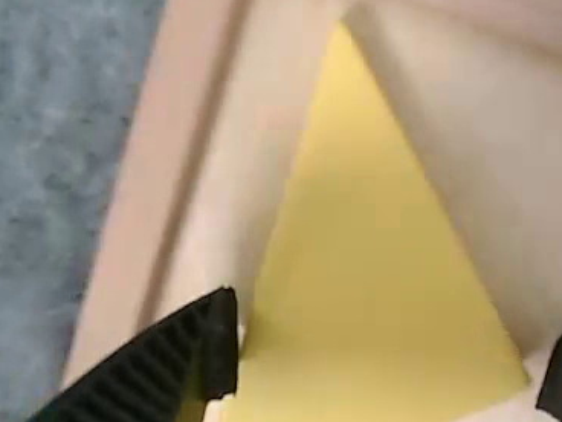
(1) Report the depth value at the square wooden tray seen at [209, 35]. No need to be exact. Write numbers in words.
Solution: four inches
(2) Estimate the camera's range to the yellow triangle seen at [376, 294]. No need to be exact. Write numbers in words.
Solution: five inches
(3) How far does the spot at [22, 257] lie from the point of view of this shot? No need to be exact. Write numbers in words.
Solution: five inches
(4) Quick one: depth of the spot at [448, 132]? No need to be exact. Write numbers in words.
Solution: five inches
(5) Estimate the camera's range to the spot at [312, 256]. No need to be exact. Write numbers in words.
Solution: five inches
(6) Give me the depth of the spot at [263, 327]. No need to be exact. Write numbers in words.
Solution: five inches
